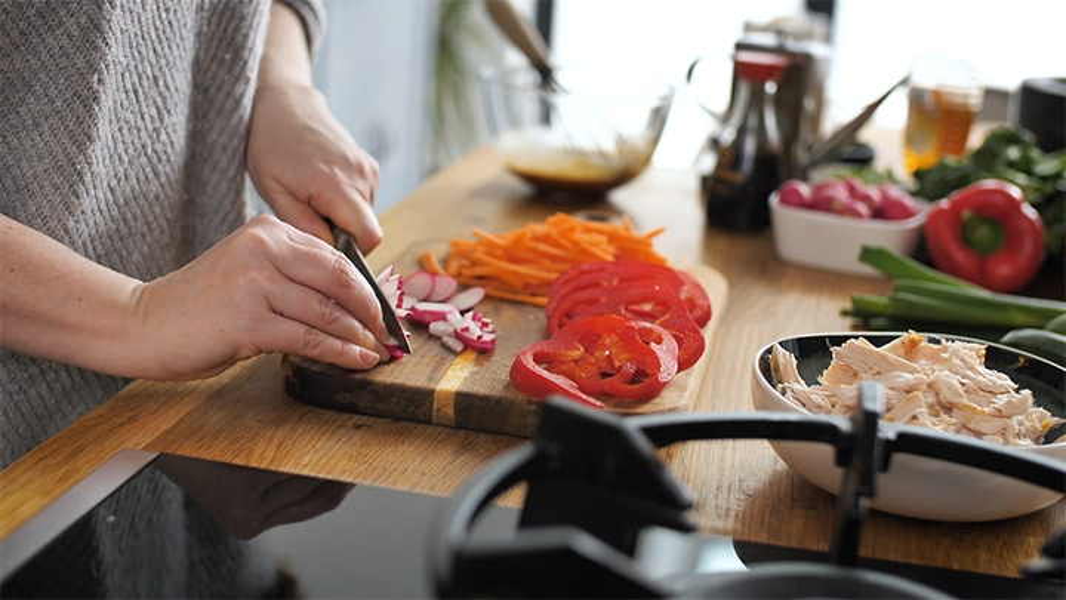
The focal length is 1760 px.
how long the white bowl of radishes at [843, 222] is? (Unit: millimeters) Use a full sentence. In the real world, the longest dimension of the white bowl of radishes at [843, 222] is about 121 millimeters.
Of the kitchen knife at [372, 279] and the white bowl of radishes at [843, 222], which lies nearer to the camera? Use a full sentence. Of the kitchen knife at [372, 279] and the white bowl of radishes at [843, 222], nearest the camera position is the kitchen knife.
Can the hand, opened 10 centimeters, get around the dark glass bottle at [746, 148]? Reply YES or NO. YES.
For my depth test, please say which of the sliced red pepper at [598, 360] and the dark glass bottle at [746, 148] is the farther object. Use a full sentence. From the camera's viewpoint, the farther of the sliced red pepper at [598, 360] and the dark glass bottle at [746, 148] is the dark glass bottle.
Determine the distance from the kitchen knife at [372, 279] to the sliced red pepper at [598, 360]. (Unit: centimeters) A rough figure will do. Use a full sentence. The 3D distance between the kitchen knife at [372, 279] and the sliced red pepper at [598, 360] comes to 15 centimeters.
